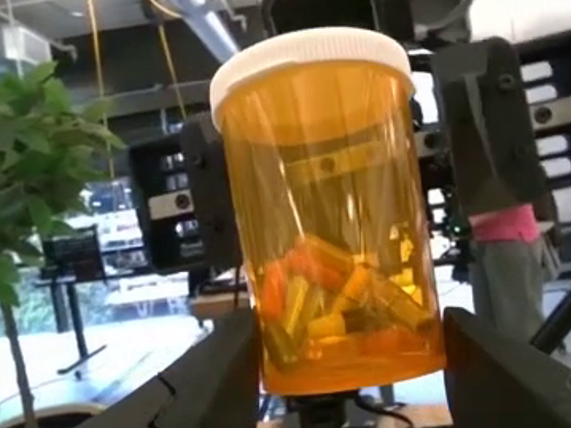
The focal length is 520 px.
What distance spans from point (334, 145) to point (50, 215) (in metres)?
0.38

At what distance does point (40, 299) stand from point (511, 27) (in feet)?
14.30

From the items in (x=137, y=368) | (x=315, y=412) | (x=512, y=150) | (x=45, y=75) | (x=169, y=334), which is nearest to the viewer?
(x=512, y=150)

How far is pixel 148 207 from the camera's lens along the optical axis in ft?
0.68

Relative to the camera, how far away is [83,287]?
13.637 ft

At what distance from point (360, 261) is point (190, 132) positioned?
0.378 ft

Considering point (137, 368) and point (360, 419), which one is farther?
point (137, 368)

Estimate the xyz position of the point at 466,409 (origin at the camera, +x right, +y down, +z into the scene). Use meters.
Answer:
(0.032, 0.034, 0.087)

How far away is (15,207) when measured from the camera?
1.327 ft

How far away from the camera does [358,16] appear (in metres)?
0.22

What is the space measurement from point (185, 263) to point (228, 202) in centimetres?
4.5

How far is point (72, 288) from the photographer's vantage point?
4.16 meters

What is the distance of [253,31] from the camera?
4.28 m

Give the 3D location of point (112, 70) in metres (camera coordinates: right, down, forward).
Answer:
(-1.431, -1.179, 4.371)

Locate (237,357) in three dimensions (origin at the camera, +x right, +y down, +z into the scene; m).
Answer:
(-0.008, 0.023, 0.082)

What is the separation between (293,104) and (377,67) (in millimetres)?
18

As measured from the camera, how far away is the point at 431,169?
0.20 m

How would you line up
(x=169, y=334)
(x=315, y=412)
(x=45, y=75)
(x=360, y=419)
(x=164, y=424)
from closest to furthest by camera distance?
(x=164, y=424)
(x=45, y=75)
(x=315, y=412)
(x=360, y=419)
(x=169, y=334)

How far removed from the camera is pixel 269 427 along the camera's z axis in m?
0.70

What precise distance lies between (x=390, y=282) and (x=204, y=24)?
4.14 meters

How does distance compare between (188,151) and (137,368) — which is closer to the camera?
(188,151)

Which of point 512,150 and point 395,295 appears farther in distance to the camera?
point 512,150

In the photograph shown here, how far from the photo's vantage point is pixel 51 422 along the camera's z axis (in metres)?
0.51
